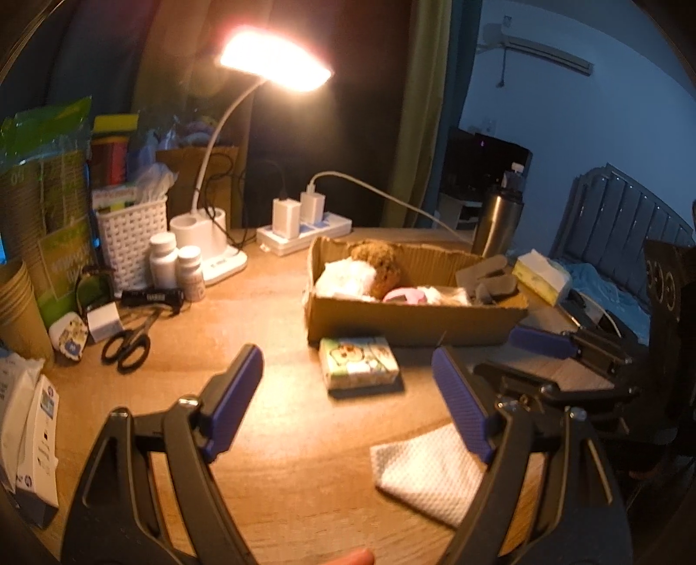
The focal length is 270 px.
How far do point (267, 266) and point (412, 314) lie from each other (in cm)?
23.8

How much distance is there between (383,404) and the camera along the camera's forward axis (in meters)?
0.22

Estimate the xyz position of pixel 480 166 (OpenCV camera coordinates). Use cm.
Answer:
(96.8, -82.0, 161.2)

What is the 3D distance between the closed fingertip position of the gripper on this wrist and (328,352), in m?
0.10

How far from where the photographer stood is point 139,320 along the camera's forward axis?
23.3 centimetres

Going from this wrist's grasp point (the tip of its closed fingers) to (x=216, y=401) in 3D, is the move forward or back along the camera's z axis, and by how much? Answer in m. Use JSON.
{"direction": "back", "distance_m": 0.057}

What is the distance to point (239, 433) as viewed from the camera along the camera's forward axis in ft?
0.56

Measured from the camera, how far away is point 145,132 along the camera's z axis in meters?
0.30

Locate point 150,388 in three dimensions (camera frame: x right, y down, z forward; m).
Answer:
(-0.174, 0.096, 0.177)

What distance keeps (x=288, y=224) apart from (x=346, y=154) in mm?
563

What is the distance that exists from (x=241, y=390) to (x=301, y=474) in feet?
0.38

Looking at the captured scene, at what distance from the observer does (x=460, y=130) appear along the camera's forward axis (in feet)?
4.62

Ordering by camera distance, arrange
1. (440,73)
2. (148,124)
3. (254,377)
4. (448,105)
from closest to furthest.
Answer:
(254,377) < (148,124) < (440,73) < (448,105)

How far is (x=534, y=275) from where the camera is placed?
429 mm

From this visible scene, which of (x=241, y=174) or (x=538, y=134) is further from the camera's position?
(x=538, y=134)

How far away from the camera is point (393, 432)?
0.636 feet

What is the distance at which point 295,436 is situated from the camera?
17.9 cm

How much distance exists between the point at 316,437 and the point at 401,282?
0.25m

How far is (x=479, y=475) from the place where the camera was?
0.497 ft

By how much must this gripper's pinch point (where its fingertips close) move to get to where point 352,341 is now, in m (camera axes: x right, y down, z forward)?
(0.006, 0.023, 0.117)

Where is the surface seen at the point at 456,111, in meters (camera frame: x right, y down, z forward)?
(0.702, -1.071, 1.331)

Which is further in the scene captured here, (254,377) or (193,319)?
(193,319)

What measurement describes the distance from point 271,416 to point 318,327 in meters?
0.10

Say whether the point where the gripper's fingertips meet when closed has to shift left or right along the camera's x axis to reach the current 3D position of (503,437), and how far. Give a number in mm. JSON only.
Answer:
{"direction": "right", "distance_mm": 46}

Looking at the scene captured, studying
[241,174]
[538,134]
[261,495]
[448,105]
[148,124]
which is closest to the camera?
[261,495]

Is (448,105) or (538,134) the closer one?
(448,105)

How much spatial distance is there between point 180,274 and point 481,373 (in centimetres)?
30.8
